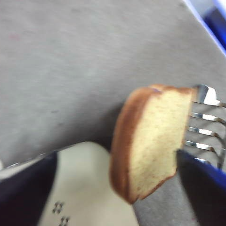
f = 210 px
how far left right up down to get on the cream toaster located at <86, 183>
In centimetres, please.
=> 3.5cm to the left and 8.0cm down
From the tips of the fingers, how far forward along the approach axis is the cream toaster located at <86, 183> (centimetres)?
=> 8.3cm
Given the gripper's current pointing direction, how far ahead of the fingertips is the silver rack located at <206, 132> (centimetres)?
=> 14.2cm
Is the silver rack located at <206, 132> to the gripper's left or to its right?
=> Right
